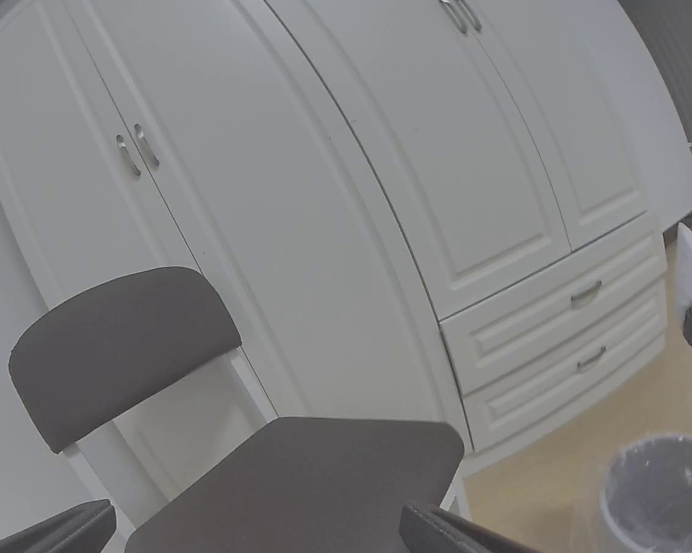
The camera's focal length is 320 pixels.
Prompt: What's the depth of the surface at (363, 408) in this frame? Measure in mm. Tell me briefly.
Response: About 669 mm from the camera.

Prompt: What's the depth of the surface at (102, 511) in this frame? Measure in mm. Tell me briefly.
Response: About 54 mm from the camera.

Prompt: What's the depth of the surface at (440, 443) in this frame? Measure in mm. Tell me briefly.
Response: About 328 mm from the camera.

Prompt: What's the depth of the surface at (501, 181) in this frame? Measure in mm. Tell me briefly.
Response: About 700 mm from the camera.

Prompt: What's the depth of the surface at (49, 474) in this frame? Measure in mm. Tell me briefly.
Response: About 442 mm from the camera.

Prompt: What's the depth of the surface at (144, 216) in this frame? Measure in mm. Tell me briefly.
Response: About 574 mm from the camera.

Prompt: Where along the depth axis is the surface at (25, 464), counting from the camera? Measure in mm. Tell me briefly.
Response: Maybe 393 mm.

Prompt: what's the real distance the surface at (440, 443) to the surface at (144, 216)
Measure in mm. Tell me briefly.
Response: About 659 mm.

